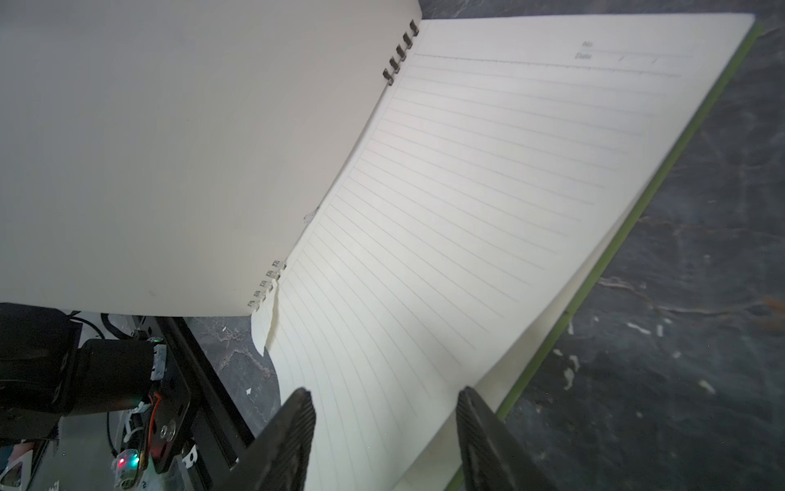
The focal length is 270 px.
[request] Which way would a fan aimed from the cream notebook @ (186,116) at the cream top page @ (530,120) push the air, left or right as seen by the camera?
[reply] Right
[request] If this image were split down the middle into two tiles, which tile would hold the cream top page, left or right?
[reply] Right
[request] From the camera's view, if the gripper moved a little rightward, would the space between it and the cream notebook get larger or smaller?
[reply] Larger
